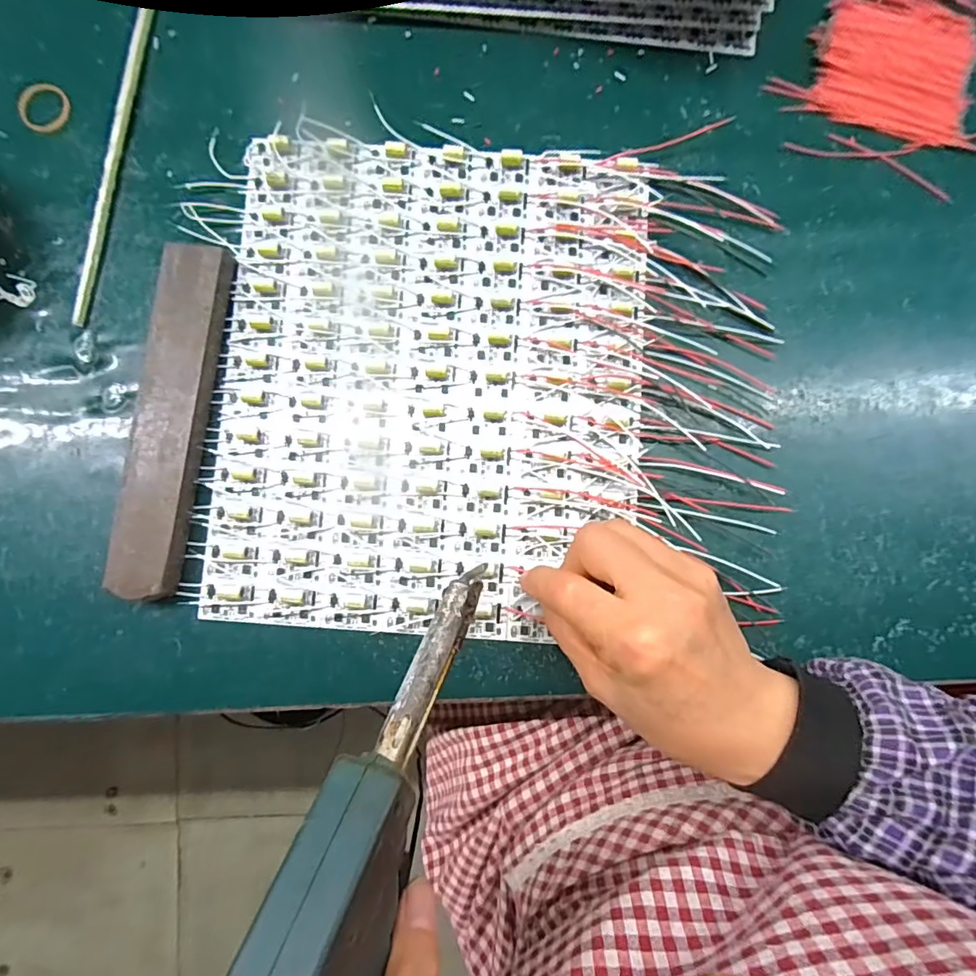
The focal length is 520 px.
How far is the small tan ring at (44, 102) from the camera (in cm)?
32.1
